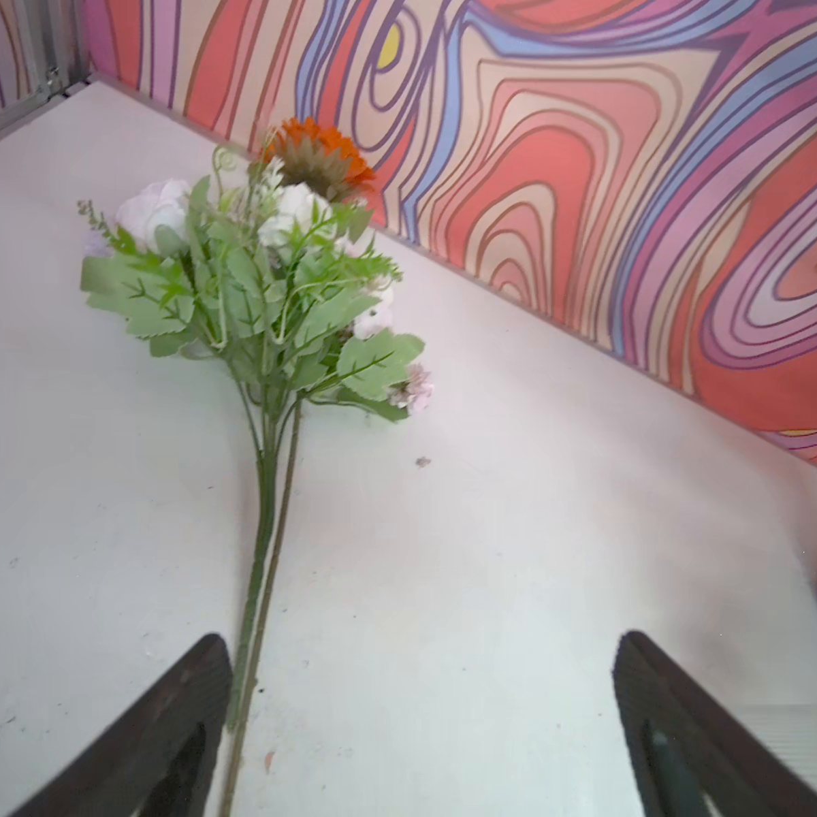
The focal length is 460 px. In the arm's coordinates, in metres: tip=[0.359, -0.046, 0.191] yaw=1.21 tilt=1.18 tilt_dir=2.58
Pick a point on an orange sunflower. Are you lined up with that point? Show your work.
Orange sunflower: pixel (321, 157)
Where the gripper would land if lowered straight down: (253, 738)
Gap right in the image ≈ -0.039 m, after correcting for the viewing angle (in raw pixels, the point is right of the landing spot)
Gap up in the image ≈ 0.371 m
Image right, in the arm's axes = (cos(yaw), sin(yaw)) = (cos(1.21), sin(1.21)) = (0.353, 0.936)
Image up, in the arm's axes = (-sin(yaw), cos(yaw)) = (-0.936, 0.353)
Move = gap right × image right + gap up × image up = -0.039 × (0.353, 0.936) + 0.371 × (-0.936, 0.353) = (-0.361, 0.094) m
New position = tip + move = (0.359, -0.046) + (-0.361, 0.094) = (-0.002, 0.048) m
Distance to move = √((-0.361)² + 0.094²) = 0.373 m
Lined up (within 0.02 m)? 0.373 ≥ 0.02, so no
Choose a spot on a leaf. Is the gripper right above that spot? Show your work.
Leaf: pixel (375, 359)
Where the gripper would land if lowered straight down: (253, 738)
Gap right in the image ≈ 0.030 m
Gap up in the image ≈ 0.201 m
Image right, in the arm's axes = (cos(yaw), sin(yaw)) = (cos(1.21), sin(1.21)) = (0.353, 0.936)
Image up, in the arm's axes = (-sin(yaw), cos(yaw)) = (-0.936, 0.353)
Move = gap right × image right + gap up × image up = 0.030 × (0.353, 0.936) + 0.201 × (-0.936, 0.353) = (-0.178, 0.099) m
New position = tip + move = (0.359, -0.046) + (-0.178, 0.099) = (0.181, 0.053) m
Distance to move = √((-0.178)² + 0.099²) = 0.204 m
Lined up (within 0.02 m)? 0.204 ≥ 0.02, so no
